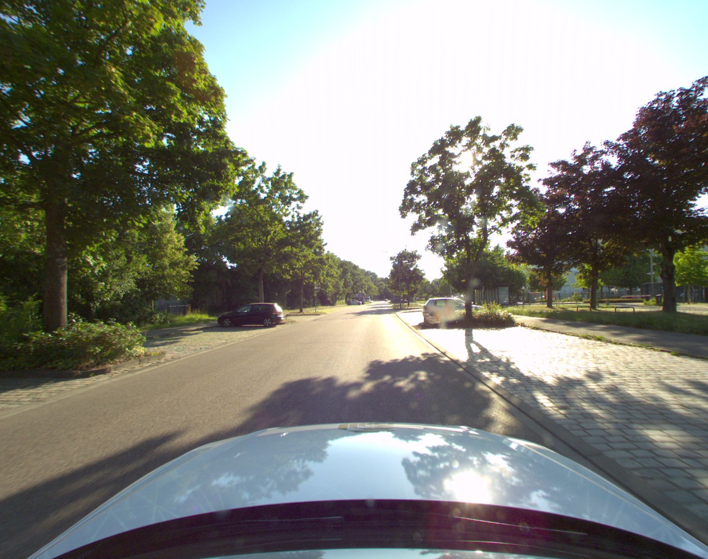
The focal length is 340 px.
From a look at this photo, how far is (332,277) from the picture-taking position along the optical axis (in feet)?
238

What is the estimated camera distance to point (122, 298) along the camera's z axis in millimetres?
20023

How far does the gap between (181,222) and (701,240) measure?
2565 centimetres

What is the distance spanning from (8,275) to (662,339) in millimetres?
22483

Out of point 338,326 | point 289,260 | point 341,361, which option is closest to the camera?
point 341,361

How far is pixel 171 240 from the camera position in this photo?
24449 mm

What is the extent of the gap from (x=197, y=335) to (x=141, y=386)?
10.9 meters

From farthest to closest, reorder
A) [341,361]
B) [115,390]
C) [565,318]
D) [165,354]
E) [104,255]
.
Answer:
[565,318]
[104,255]
[165,354]
[341,361]
[115,390]

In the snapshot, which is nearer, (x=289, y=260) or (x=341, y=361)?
(x=341, y=361)

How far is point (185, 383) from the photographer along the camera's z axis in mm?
6755

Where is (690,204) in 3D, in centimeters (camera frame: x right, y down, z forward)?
(1694, -371, 1684)

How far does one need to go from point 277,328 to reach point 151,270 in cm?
1130

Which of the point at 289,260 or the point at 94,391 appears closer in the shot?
the point at 94,391

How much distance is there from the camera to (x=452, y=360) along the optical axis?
26.9 feet

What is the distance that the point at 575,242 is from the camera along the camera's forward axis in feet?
86.1

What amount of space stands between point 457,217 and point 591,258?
54.4 ft

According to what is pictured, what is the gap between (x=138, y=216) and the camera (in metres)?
9.20

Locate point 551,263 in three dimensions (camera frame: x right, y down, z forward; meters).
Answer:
(17.37, -1.38, 29.49)

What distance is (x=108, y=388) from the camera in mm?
6725

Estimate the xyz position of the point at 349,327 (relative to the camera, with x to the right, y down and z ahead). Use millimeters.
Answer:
(-248, 2733, 19329)

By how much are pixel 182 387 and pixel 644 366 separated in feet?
29.4

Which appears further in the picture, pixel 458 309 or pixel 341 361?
pixel 458 309

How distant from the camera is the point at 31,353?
26.7ft
